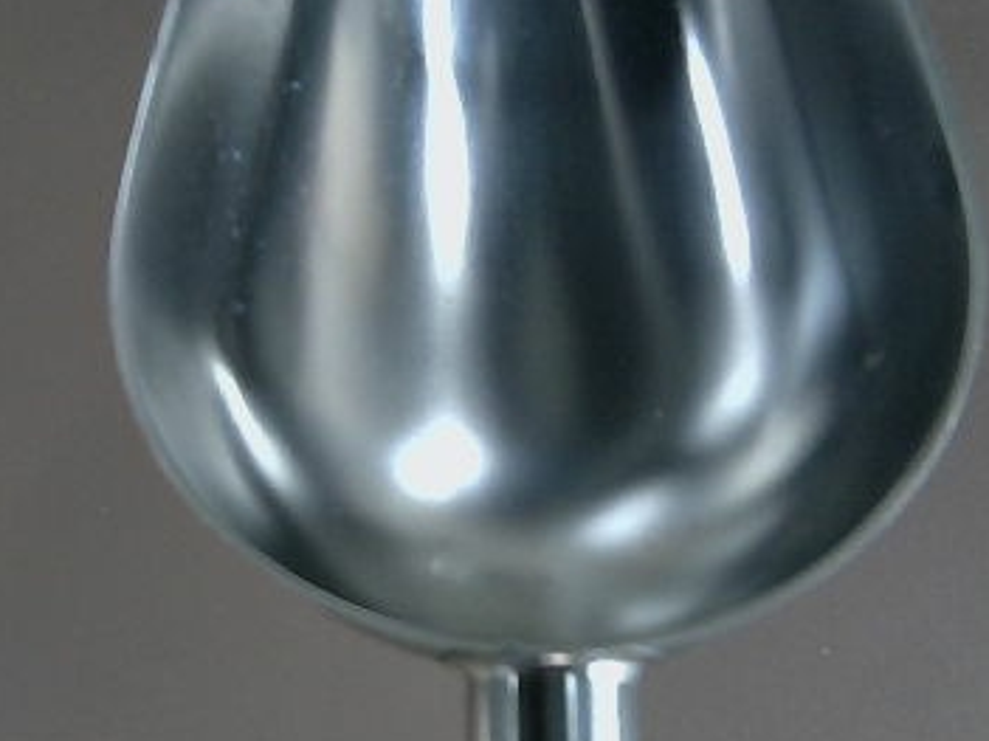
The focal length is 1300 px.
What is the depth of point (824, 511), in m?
0.138
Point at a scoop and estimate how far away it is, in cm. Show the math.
Pixel: (542, 274)
Opposite edges: (178, 484), (911, 484)
Span in the image = 911 − 178 = 733 px
Physical span ≈ 7.9 cm
Depth = focal length × physical span / span in the image = 1300 × 7.9 / 733 = 14.0 cm
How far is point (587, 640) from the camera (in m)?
0.131
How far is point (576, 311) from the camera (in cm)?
13.6
